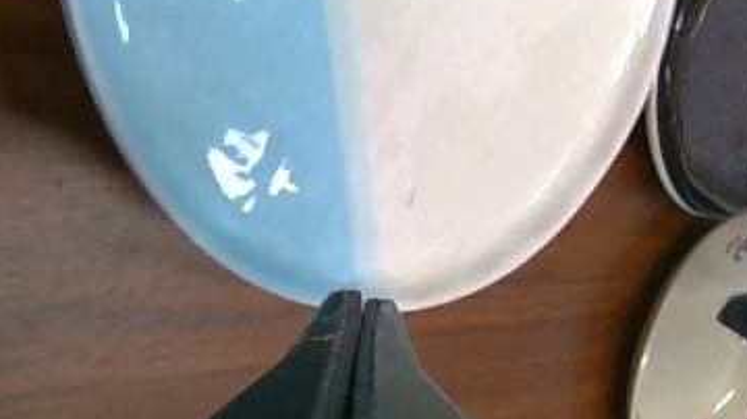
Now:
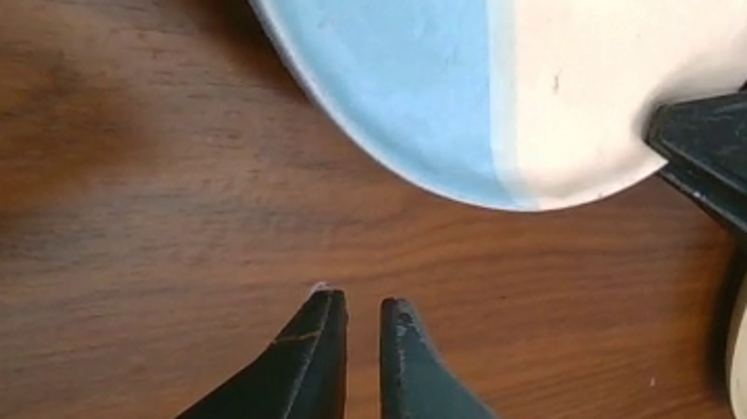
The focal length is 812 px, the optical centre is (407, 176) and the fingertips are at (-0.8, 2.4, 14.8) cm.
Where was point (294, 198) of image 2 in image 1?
[193, 300]
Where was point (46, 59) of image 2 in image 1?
out of view
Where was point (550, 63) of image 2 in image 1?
[404, 181]
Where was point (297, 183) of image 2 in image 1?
[195, 286]
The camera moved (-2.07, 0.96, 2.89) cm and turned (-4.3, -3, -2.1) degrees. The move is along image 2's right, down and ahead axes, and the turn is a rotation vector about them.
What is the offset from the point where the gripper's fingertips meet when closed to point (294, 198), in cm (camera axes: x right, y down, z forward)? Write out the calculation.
In image 1: (193, 300)
Lens distortion: small
With the camera's turn undone = (193, 300) rotated by (4.3, 3, 2.1) degrees = (236, 230)
Shift in x = 236 - 294 = -58 px
Pixels from centre = 236 - 407 = -171 px
Depth = (focal length × move right - pixels from centre × move ahead) / shift = (812 × (-2.07) - (-171) × 2.89) / (-58) = (-1680.84 - (-494.19)) / (-58) = -1186.65 / (-58) = 20.5 cm
Right of the camera = (x - centre x) × depth / focal length = (294 - 407) × 20.5 / 812 = -2.9 cm
Down from the camera = (y - centre y) × depth / focal length = (198 - 176) × 20.5 / 812 = 0.6 cm
Offset = (right, down, depth) - fingertips = (-2.9, 0.6, 20.5) - (-0.8, 2.4, 14.8) = (-2.1, -1.8, 5.7) cm
Would the fingertips close on that exact spot? no
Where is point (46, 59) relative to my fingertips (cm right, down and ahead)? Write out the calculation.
In image 1: out of view, so can't triangulate
Estimated depth ≈ 15.8 cm
Right of the camera = (x - centre x) × depth / focal length = (46 - 407) × 15.8 / 812 = -7.0 cm
Down from the camera = (y - centre y) × depth / focal length = (59 - 176) × 15.8 / 812 = -2.3 cm
Offset = (right, down, depth) - fingertips = (-7.0, -2.3, 15.8) - (-0.8, 2.4, 14.8) = (-6.2, -4.7, 1.0) cm
Would the fingertips close on that exact spot? no
